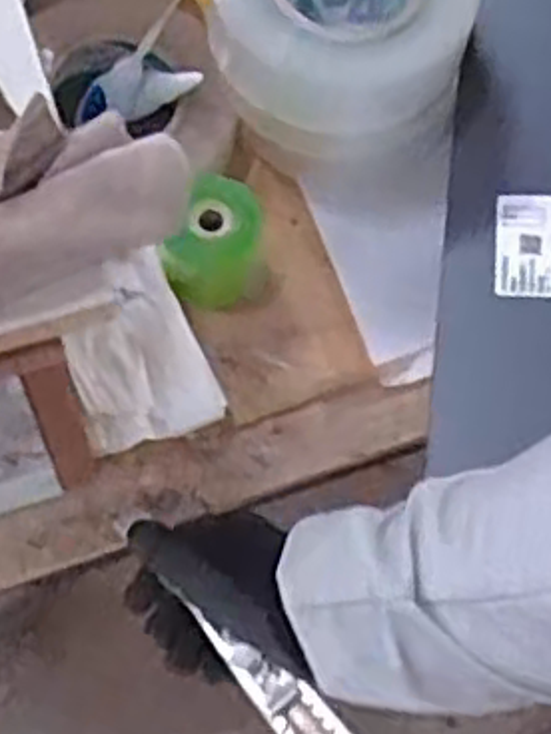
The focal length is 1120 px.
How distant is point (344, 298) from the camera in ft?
2.19

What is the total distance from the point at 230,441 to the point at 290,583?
175 millimetres

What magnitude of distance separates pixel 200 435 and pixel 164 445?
0.069ft

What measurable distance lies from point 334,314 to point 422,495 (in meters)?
0.24

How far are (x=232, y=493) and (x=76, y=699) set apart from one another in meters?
0.55

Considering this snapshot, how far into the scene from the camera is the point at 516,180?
626 mm

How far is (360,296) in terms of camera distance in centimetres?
66.8

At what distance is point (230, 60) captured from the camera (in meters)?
0.61

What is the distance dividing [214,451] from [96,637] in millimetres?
533

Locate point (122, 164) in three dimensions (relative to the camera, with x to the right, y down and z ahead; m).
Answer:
(-0.056, -0.074, 0.403)

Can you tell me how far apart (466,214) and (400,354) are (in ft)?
0.29

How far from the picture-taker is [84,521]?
24.09 inches

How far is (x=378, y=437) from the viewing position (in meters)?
0.65

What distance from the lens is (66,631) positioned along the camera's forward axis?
1.09 m

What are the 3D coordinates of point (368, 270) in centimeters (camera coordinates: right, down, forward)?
(5.5, -5.8, 67.2)

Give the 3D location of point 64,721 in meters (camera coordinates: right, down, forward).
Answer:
(-0.205, 0.343, 1.091)

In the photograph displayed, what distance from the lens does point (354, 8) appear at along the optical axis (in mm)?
620

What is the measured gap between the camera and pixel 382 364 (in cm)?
65.2
